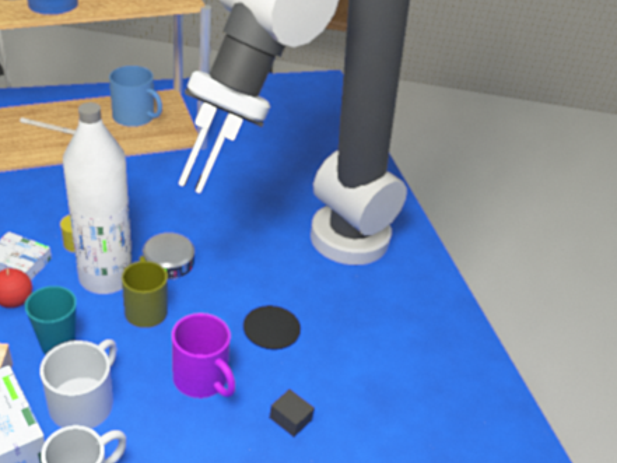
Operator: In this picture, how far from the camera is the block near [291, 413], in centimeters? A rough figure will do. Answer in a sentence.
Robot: The block near [291, 413] has a depth from the camera of 95 cm.
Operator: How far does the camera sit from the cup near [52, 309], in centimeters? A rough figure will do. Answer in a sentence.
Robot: The cup near [52, 309] lies at roughly 101 cm from the camera.
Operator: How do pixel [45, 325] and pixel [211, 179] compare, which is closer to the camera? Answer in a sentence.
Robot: Between pixel [45, 325] and pixel [211, 179], the one more in the foreground is pixel [45, 325].
